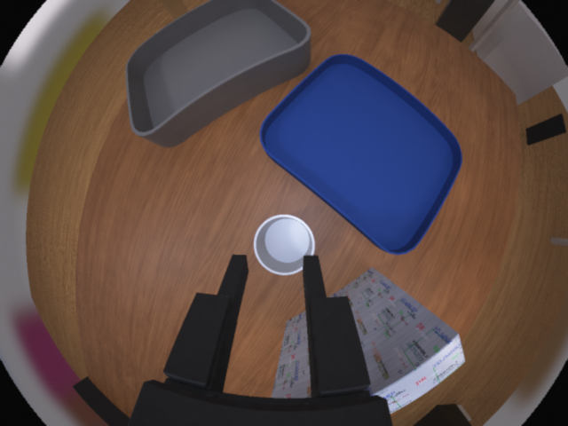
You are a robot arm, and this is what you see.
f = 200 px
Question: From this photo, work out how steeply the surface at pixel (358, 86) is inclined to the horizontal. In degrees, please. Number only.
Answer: 0

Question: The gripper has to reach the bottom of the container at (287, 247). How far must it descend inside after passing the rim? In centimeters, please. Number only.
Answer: 4.1

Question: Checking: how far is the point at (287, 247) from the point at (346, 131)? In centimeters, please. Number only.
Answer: 17.9

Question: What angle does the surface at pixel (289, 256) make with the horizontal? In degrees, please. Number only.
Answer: 0

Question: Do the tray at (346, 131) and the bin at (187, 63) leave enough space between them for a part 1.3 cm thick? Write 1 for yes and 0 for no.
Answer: 1

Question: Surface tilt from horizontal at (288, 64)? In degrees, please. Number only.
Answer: 90

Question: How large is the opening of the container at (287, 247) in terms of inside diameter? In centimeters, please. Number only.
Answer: 6.3

